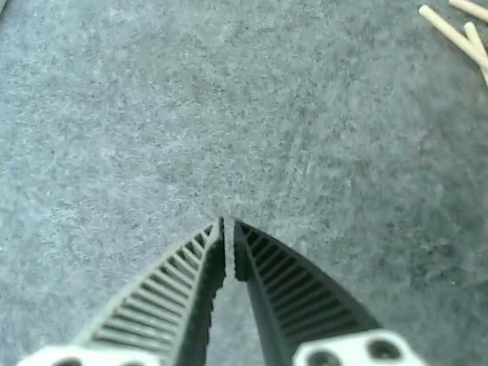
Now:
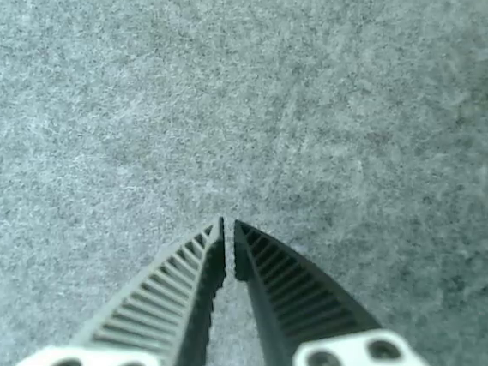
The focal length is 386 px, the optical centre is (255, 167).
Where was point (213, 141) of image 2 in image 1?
[240, 165]
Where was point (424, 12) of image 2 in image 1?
[395, 73]
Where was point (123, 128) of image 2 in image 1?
[172, 155]
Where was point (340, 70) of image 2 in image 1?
[334, 114]
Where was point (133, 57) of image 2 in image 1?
[179, 102]
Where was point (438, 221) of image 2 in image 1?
[407, 224]
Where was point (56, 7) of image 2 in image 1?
[119, 63]
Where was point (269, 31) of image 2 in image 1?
[281, 84]
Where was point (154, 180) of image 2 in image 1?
[195, 194]
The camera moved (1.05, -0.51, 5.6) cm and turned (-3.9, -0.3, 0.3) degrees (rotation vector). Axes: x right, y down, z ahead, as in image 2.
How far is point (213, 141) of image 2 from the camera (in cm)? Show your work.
Same point in image 1: (240, 165)
Lens distortion: small
With the camera's turn undone = (240, 165) rotated by (3.9, 0.3, -0.3) degrees = (242, 139)
Shift in x = 242 − 213 = 29 px
Pixels from centre = 242 − 255 = -13 px
Depth = (focal length × move right − pixels from centre × move ahead) ÷ shift = (386 × 1.05 − (-13) × 5.6) ÷ 29 = (405.3 − (-72.8)) ÷ 29 = 478.1 ÷ 29 = 16.5 cm
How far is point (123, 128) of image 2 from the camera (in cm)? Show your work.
Same point in image 1: (172, 155)
Lens distortion: small
With the camera's turn undone = (172, 155) rotated by (3.9, 0.3, -0.3) degrees = (174, 129)
Shift in x = 174 − 123 = 51 px
Pixels from centre = 174 − 255 = -81 px
Depth = (focal length × move right − pixels from centre × move ahead) ÷ shift = (386 × 1.05 − (-81) × 5.6) ÷ 51 = (405.3 − (-453.6)) ÷ 51 = 858.9 ÷ 51 = 16.8 cm
